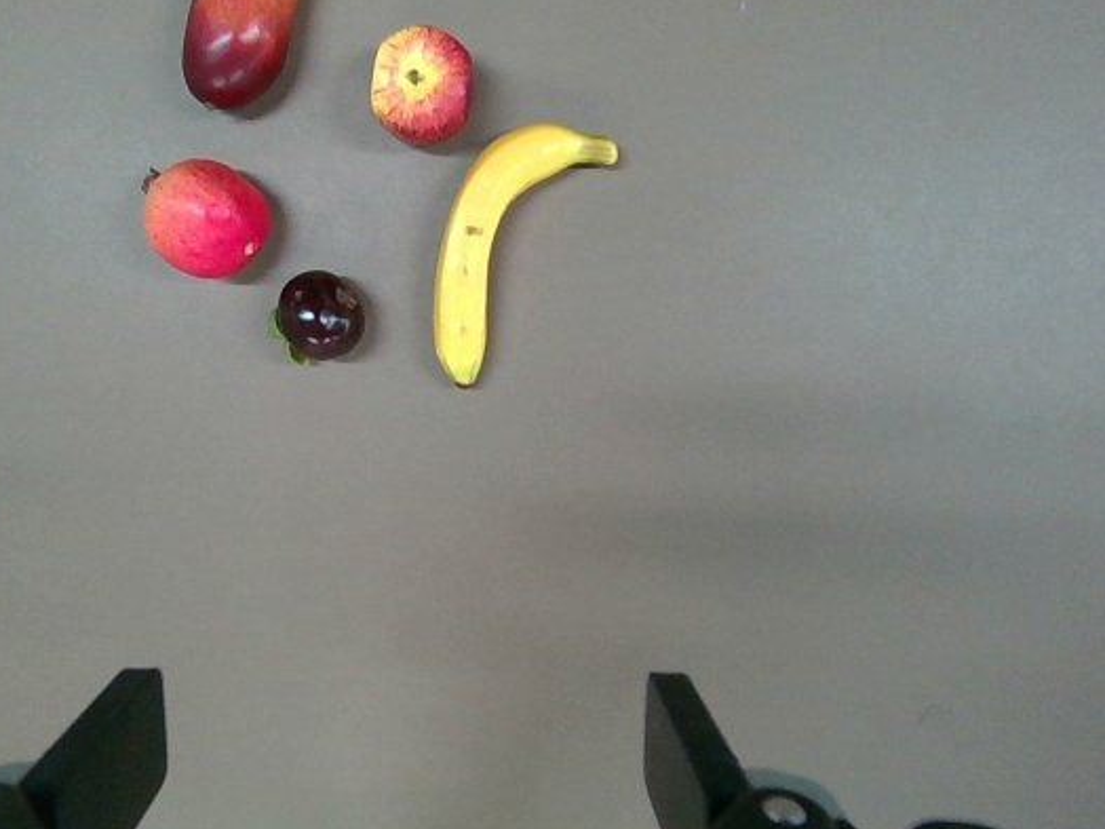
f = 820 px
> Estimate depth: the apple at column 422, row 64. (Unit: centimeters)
About 50.2 centimeters
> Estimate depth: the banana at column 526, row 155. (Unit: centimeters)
About 53.5 centimeters
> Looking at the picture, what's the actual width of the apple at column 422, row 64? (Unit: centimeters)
About 6.1 centimeters
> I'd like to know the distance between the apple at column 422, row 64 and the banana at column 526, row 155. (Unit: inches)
About 3.4 inches
